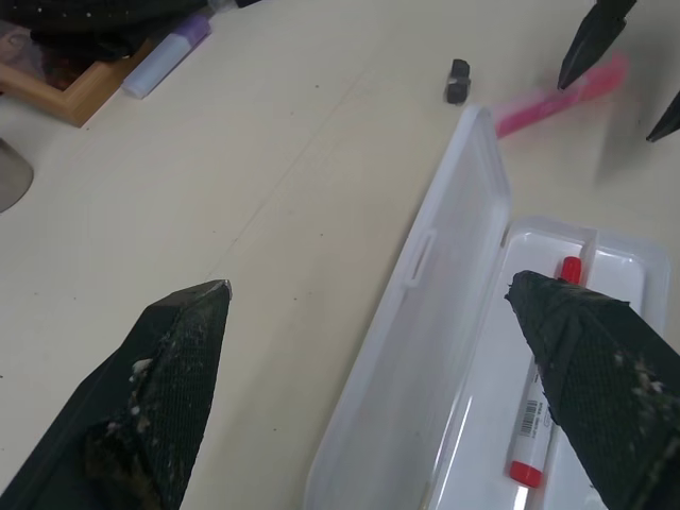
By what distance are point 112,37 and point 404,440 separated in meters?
0.434

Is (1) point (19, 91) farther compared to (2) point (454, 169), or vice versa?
(1) point (19, 91)

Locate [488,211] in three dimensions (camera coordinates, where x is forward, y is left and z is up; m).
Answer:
(0.239, -0.085, 0.026)

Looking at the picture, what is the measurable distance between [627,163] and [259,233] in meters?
0.256

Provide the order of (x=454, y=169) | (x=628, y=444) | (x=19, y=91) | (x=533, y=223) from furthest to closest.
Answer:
(x=19, y=91) > (x=533, y=223) > (x=454, y=169) > (x=628, y=444)

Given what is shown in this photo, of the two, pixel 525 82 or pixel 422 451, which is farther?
pixel 525 82

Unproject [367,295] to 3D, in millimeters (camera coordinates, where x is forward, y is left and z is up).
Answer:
(267, -17, -25)

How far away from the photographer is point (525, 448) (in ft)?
0.646

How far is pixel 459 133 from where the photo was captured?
0.622 feet

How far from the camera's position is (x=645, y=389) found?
2.38 inches

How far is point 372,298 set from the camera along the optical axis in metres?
0.266

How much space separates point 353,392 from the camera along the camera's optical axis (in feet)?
0.475

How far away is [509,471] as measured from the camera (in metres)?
0.203

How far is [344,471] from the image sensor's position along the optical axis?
14.4 cm

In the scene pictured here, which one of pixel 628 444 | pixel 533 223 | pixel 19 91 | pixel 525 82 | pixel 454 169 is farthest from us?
pixel 19 91

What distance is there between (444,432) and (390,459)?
2.01 inches

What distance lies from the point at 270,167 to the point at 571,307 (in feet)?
0.952

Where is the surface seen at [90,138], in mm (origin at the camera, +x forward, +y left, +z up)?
(400, 239, 114)

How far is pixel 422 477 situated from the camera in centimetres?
20.7

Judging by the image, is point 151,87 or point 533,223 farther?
point 151,87

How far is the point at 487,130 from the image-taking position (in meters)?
0.208

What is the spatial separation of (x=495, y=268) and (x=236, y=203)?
7.67 inches

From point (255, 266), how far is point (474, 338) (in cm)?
15.2
